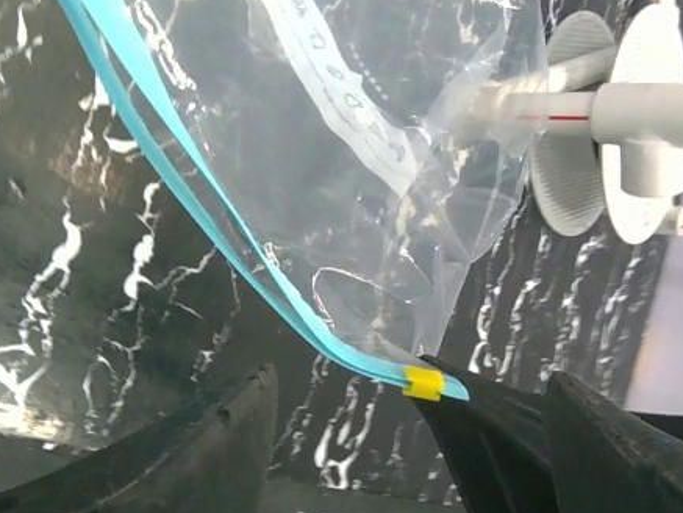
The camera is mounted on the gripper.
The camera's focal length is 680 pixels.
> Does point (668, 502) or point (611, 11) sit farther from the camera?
Point (611, 11).
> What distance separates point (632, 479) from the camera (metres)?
0.085 metres.
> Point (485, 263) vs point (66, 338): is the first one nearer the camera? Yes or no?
No.
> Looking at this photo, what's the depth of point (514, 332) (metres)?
0.573 metres.
